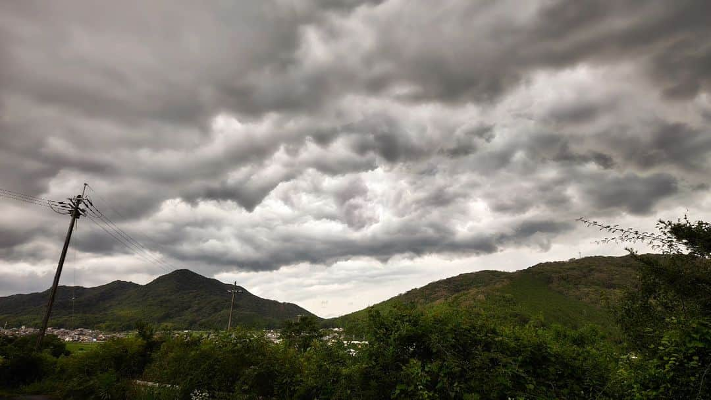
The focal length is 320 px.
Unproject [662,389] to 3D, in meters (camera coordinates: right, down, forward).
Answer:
(5.09, 3.14, 5.23)

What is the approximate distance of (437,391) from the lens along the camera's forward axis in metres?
5.21

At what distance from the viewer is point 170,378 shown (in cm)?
785

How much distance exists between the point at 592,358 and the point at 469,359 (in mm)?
3003

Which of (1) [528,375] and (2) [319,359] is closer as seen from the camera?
(1) [528,375]

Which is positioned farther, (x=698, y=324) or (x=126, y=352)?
(x=126, y=352)

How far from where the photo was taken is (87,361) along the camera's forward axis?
12.7m

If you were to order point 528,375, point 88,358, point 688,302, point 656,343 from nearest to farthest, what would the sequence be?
point 528,375 → point 656,343 → point 688,302 → point 88,358

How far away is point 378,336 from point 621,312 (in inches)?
627

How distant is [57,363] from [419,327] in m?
19.0

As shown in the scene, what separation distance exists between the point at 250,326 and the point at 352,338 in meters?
3.52

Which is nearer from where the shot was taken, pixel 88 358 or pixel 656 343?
pixel 656 343

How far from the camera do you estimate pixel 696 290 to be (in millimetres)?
10625

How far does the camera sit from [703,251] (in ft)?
36.7

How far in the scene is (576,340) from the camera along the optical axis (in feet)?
40.5

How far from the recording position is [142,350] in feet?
48.8

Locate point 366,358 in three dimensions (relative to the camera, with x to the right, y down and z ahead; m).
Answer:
(0.20, 2.90, 5.76)

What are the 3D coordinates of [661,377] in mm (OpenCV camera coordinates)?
(5217, 3021, 5387)

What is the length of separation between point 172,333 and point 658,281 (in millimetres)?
18191

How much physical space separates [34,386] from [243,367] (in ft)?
43.2

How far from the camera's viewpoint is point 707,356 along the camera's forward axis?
17.4ft

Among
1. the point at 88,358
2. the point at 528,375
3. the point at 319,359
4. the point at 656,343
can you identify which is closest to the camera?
the point at 528,375

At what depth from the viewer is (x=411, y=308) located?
678cm
